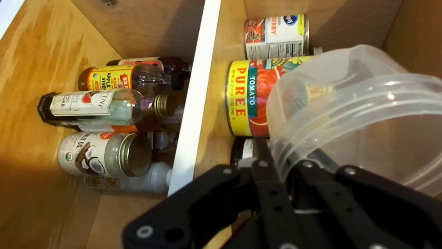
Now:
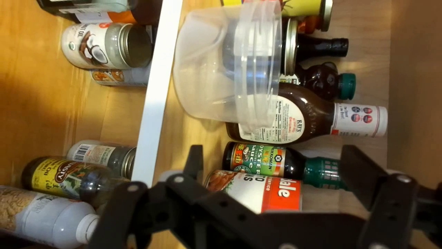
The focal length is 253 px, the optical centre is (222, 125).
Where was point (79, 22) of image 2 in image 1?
[80, 131]
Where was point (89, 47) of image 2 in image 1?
[87, 159]
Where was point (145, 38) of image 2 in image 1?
[146, 146]
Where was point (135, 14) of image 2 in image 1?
[138, 125]
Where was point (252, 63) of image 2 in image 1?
hidden
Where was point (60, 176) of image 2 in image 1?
out of view
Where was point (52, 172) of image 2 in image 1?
out of view
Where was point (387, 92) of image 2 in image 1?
hidden
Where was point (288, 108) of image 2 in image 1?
hidden
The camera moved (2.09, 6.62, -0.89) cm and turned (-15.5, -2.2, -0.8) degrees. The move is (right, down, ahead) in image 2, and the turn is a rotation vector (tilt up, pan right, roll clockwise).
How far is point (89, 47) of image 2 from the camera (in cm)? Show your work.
Same point in image 1: (87, 159)
Lens distortion: small
Corrected for the turn = (87, 159) rotated by (15.5, 2.2, 0.8) degrees = (99, 88)
Shift in y = 88 − 47 = 41 px
Pixels from centre = 88 − 125 = -37 px
Depth = (focal length × move down − pixels from centre × move ahead) / shift = (253 × 6.62 − (-37) × (-0.89)) / 41 = (1674.86 − 32.93) / 41 = 1641.93 / 41 = 40.0 cm
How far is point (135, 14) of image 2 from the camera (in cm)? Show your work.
Same point in image 1: (138, 125)
Lens distortion: small
Corrected for the turn = (138, 125) rotated by (15.5, 2.2, 0.8) degrees = (146, 54)
Shift in y = 54 − 14 = 40 px
Pixels from centre = 54 − 125 = -71 px
Depth = (focal length × move down − pixels from centre × move ahead) / shift = (253 × 6.62 − (-71) × (-0.89)) / 40 = (1674.86 − 63.19) / 40 = 1611.67 / 40 = 40.3 cm
